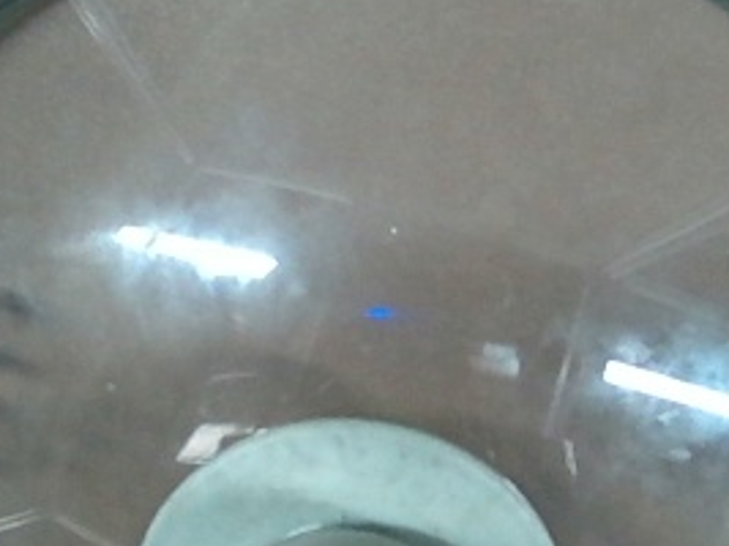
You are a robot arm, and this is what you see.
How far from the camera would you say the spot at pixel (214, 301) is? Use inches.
7.3 inches
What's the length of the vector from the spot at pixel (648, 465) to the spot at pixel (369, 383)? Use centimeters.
5.1 centimeters
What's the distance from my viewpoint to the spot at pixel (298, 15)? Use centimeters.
18.0 centimeters
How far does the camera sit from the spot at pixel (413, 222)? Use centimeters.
18.1 centimeters
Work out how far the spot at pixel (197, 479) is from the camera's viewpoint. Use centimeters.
15.5 centimeters
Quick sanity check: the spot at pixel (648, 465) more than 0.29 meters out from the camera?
No
